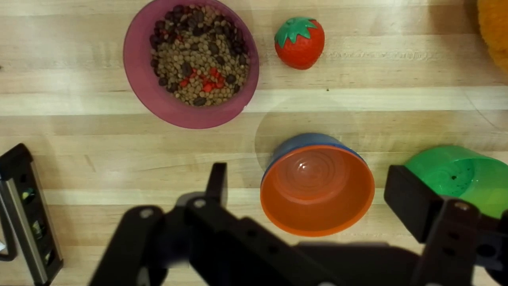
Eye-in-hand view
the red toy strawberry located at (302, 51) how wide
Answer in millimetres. 44 millimetres
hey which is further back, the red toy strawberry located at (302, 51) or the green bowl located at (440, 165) The green bowl
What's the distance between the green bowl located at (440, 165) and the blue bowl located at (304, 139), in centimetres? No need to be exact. 15 centimetres
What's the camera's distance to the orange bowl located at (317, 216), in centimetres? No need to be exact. 35 centimetres
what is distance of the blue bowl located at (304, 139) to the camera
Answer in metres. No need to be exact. 0.31 metres
